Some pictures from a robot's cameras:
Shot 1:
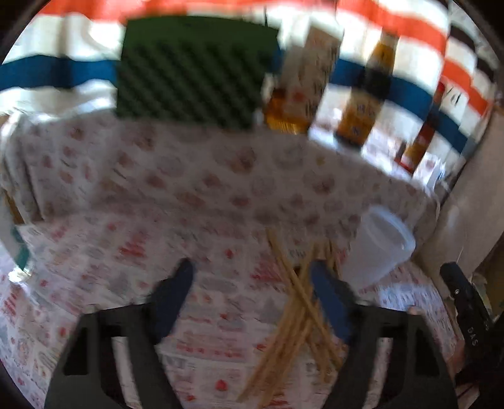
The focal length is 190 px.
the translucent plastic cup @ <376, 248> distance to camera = 19.9 centimetres
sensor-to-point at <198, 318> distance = 17.0 centimetres
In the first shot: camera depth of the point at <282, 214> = 31.4 centimetres
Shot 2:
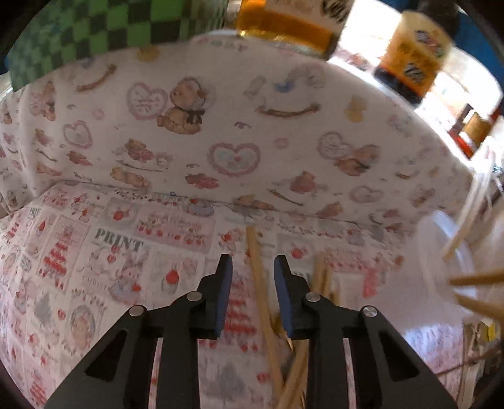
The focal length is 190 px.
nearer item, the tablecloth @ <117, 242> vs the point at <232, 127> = The point at <232, 127>
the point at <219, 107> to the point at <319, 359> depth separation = 5.8 centimetres
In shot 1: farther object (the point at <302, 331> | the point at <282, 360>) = The point at <302, 331>
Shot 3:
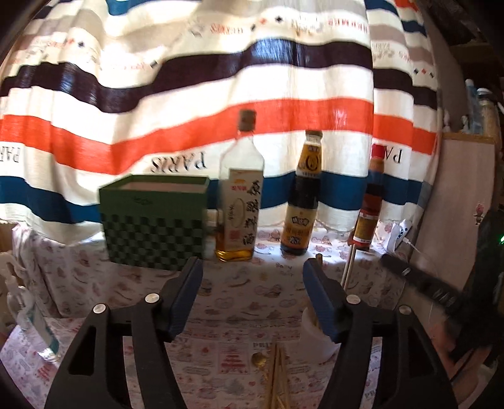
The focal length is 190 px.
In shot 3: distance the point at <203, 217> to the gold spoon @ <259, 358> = 26.2 centimetres
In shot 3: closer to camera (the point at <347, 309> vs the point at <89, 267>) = The point at <347, 309>
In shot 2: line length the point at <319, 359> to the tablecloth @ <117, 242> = 17.0 centimetres
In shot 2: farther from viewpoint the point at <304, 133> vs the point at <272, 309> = The point at <272, 309>
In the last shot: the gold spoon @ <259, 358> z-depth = 26.3 centimetres
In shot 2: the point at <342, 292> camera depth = 15.8 centimetres
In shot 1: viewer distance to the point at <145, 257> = 20.8 centimetres
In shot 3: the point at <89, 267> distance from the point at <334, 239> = 57.5 centimetres
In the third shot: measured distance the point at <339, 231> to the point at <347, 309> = 29.4 centimetres
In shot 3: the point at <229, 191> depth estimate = 29.1 centimetres
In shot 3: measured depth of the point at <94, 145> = 27.1 centimetres
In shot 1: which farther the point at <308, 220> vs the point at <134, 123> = The point at <308, 220>
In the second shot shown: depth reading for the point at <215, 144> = 12.4 centimetres
